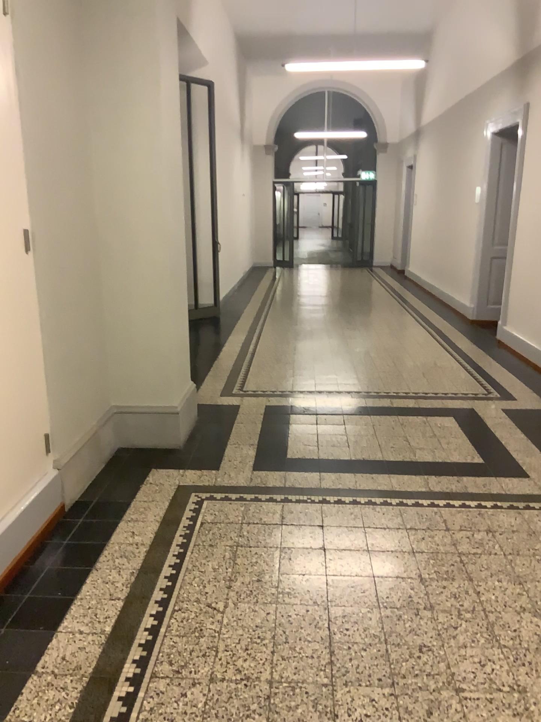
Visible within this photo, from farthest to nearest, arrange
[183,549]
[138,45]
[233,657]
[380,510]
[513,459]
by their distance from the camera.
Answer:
[513,459] → [138,45] → [380,510] → [183,549] → [233,657]

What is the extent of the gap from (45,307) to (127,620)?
1435 mm

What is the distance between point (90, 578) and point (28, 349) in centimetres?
105

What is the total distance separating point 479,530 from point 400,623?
86 cm

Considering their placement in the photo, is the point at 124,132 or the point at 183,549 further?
the point at 124,132

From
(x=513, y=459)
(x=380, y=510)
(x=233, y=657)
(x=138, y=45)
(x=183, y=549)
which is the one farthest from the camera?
(x=513, y=459)

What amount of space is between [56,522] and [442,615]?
1827 mm

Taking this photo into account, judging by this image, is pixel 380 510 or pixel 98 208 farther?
pixel 98 208

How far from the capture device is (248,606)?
7.65 feet

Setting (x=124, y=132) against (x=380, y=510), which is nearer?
(x=380, y=510)

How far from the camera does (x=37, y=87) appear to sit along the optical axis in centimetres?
269

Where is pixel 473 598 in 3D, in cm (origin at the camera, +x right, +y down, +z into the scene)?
(82, 98, 239)

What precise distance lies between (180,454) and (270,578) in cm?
143

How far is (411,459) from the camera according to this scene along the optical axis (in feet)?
12.1

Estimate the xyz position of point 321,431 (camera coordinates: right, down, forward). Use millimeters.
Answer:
(360, 544, 4141)

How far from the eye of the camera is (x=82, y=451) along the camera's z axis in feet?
10.8

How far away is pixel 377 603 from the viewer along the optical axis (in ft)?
7.72

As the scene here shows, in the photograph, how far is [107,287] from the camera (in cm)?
369

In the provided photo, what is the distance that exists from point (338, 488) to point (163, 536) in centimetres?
102

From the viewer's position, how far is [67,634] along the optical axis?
217 cm

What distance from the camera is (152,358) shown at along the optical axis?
3793mm

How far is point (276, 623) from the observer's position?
7.34 ft

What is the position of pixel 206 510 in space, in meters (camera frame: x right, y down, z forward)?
(-0.33, 0.81, 3.07)
